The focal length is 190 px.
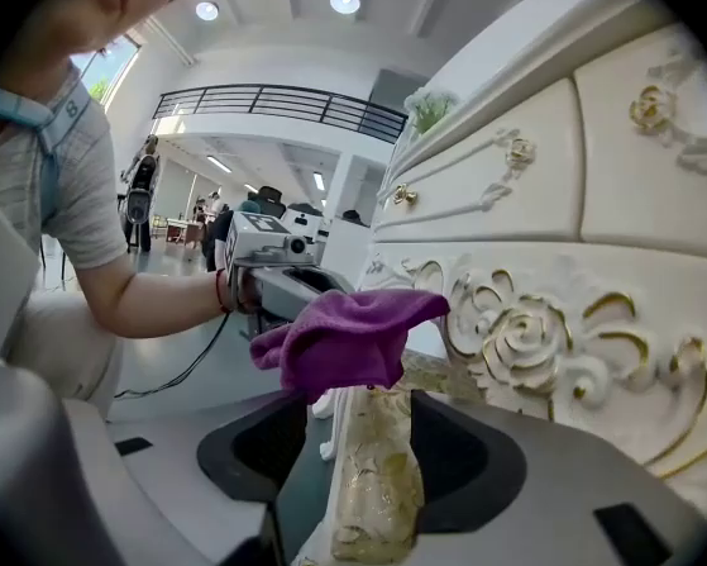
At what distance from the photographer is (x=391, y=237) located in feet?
0.93

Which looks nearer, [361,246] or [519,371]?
[519,371]

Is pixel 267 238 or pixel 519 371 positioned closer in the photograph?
pixel 519 371

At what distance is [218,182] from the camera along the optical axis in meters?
4.53

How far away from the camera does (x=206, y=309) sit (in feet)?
0.73

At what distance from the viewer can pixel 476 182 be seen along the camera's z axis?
0.13 metres

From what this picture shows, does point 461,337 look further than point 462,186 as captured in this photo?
No

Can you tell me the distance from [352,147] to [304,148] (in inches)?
37.76

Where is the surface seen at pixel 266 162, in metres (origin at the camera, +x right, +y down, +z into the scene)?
(-2.114, -2.955, 4.049)

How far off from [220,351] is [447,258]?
1.12 metres

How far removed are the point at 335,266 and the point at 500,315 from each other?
1049 millimetres

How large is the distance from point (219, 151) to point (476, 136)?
5.94 meters

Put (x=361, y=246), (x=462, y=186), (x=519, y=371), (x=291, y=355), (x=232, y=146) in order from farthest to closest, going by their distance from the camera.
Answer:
(x=232, y=146)
(x=361, y=246)
(x=462, y=186)
(x=291, y=355)
(x=519, y=371)

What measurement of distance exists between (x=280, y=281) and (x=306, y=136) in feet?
13.16

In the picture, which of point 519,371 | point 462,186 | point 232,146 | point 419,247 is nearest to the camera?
point 519,371

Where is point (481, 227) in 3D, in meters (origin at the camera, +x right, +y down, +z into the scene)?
(0.090, -0.041, 0.119)

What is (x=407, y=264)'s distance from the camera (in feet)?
0.69

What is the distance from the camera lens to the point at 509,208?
0.315 feet

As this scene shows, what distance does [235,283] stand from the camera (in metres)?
0.19

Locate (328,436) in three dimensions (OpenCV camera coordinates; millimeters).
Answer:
(-83, 487, 500)

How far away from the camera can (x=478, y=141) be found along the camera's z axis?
13.5 centimetres

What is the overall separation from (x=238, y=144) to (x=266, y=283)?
510.4cm

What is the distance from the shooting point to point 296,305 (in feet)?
0.49
